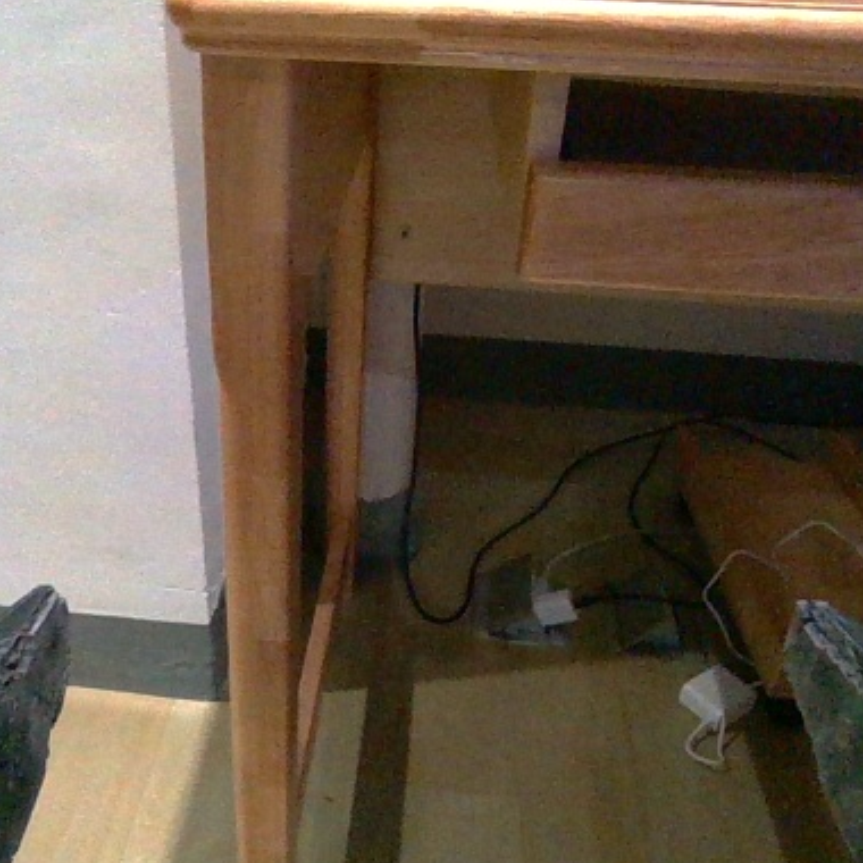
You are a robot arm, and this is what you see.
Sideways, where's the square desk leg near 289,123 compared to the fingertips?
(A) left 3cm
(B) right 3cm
(A) left 3cm

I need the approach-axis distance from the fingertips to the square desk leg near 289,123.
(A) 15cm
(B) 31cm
(B) 31cm

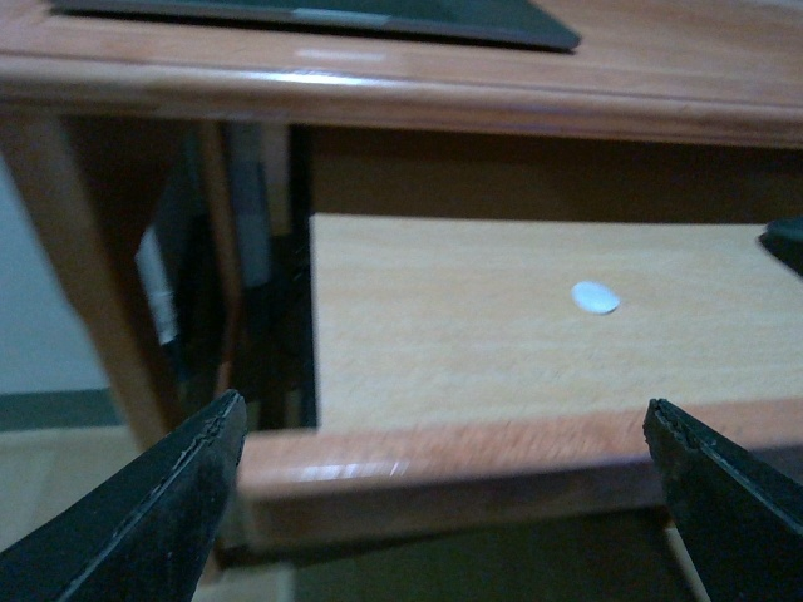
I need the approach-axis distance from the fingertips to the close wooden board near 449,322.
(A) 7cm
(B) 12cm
(B) 12cm

